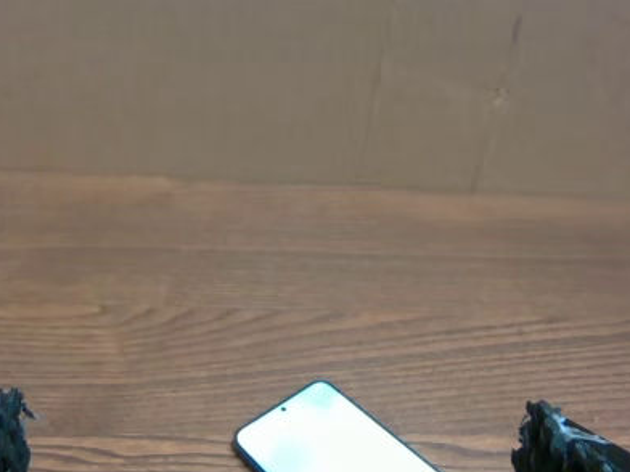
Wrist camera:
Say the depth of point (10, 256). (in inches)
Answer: 16.8 inches
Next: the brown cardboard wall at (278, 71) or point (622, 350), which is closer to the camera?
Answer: Point (622, 350)
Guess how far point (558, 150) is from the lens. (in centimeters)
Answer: 65.7 centimeters
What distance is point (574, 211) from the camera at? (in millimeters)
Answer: 639 millimeters
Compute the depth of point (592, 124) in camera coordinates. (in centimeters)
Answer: 64.7 centimeters
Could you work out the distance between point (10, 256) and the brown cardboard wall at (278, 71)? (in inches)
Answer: 12.9 inches
